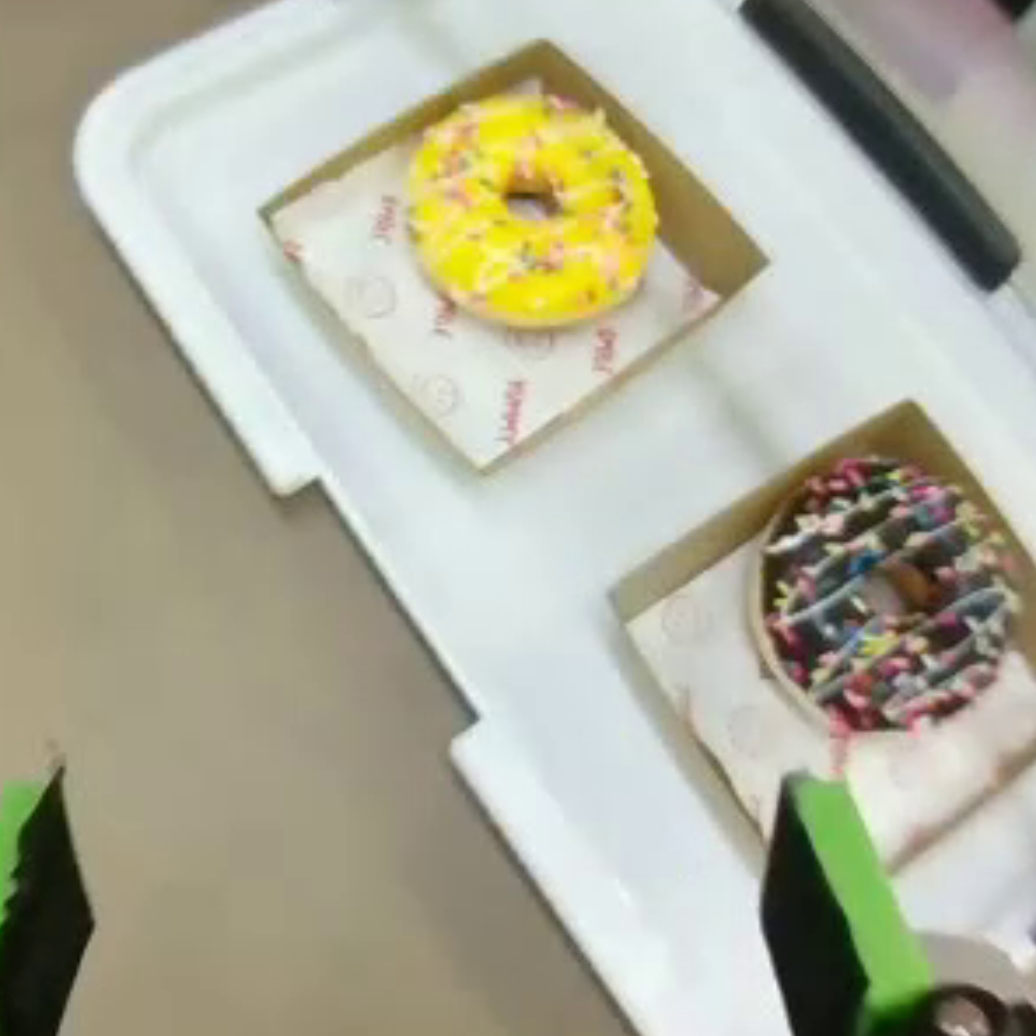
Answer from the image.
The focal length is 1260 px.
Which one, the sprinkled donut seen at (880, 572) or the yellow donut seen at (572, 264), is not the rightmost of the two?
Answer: the yellow donut
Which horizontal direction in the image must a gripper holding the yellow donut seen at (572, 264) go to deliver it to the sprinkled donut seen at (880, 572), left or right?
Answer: right
